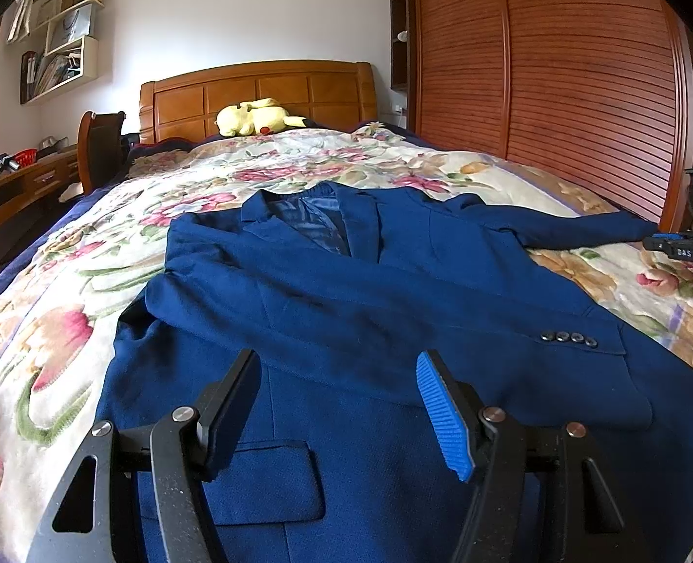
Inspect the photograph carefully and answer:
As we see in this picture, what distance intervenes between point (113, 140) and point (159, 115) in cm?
42.4

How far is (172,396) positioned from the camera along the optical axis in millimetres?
161

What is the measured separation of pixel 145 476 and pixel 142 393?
61 millimetres

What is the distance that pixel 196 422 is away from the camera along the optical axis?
6.9 centimetres

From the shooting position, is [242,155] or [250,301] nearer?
[250,301]

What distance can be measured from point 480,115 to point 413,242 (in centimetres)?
99.7

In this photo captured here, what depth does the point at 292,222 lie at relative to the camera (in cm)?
43.2

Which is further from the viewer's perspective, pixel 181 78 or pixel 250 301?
pixel 181 78

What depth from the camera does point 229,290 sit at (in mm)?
245

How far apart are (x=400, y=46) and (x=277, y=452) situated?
6.546 ft

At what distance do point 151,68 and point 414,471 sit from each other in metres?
1.981

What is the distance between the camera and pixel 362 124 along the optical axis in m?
1.529

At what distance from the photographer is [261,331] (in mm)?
211

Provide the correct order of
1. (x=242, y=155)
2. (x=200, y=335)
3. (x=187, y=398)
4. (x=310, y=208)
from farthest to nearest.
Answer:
1. (x=242, y=155)
2. (x=310, y=208)
3. (x=200, y=335)
4. (x=187, y=398)

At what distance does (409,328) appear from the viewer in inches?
8.71

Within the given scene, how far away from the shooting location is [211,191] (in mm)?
640

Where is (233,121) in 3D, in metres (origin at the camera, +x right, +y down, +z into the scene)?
(-0.550, -0.787, 1.245)

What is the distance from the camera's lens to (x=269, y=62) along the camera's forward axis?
1.316 metres

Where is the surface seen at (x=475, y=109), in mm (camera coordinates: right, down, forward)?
(536, -708, 1005)

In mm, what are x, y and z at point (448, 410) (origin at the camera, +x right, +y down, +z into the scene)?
(31, 39, 82)

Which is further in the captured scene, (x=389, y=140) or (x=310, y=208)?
(x=389, y=140)

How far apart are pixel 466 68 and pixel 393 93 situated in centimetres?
77.9

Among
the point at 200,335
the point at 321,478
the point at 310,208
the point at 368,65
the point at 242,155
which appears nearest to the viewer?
the point at 321,478
